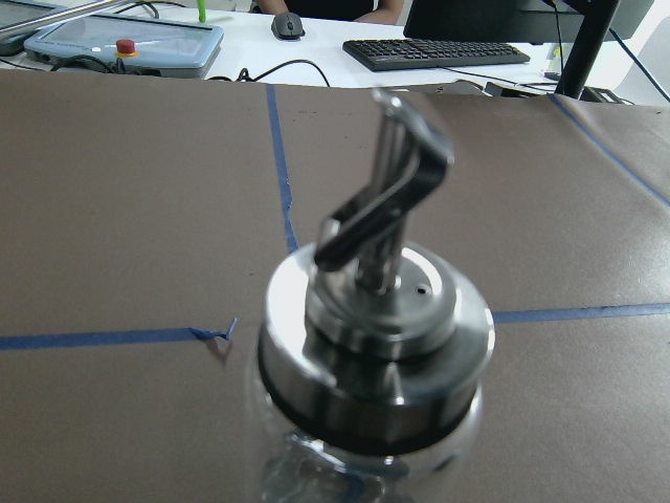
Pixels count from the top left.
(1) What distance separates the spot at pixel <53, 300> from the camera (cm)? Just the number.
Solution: 30.5
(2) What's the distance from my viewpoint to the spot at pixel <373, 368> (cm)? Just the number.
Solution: 9.9
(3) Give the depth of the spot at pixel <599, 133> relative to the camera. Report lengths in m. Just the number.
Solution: 0.631
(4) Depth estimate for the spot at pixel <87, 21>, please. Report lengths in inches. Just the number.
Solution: 35.5
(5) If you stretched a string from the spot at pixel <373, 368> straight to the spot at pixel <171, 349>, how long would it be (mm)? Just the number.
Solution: 220
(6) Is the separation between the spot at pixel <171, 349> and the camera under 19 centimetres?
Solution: No.
